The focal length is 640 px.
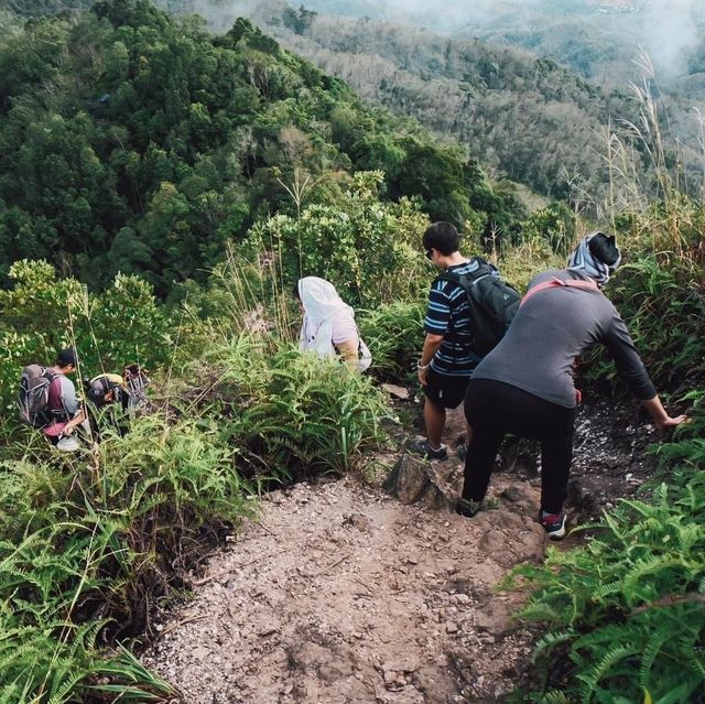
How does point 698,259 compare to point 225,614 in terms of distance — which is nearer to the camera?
point 225,614

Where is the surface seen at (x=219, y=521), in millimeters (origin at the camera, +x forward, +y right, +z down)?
(2604, -537, 686)

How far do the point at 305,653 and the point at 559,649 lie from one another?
79cm

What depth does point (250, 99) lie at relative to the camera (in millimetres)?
38875

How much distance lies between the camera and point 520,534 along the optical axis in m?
2.56

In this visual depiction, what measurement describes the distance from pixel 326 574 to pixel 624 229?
3026 mm

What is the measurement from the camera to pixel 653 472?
2709mm

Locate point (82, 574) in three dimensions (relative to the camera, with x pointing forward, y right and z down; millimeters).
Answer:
(2178, -915, 753)

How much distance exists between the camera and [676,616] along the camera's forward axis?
4.76ft

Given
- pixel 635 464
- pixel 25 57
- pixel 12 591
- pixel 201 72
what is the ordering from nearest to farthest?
pixel 12 591, pixel 635 464, pixel 201 72, pixel 25 57

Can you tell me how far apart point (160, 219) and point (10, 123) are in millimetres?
22350

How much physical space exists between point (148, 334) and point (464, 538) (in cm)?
419

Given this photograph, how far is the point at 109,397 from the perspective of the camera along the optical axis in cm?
388

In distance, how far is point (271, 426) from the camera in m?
2.94

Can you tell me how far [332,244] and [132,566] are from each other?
3232 mm

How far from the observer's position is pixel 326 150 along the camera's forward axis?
32.8 m

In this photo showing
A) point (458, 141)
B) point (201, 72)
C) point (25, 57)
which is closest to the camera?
point (201, 72)

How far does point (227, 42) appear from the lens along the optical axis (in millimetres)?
44938

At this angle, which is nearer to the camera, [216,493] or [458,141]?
[216,493]

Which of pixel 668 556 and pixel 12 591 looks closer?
pixel 668 556

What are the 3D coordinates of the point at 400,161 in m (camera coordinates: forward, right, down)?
(32.31, 2.41, -9.57)

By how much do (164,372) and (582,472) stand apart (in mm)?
2881

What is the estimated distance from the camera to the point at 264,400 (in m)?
3.07
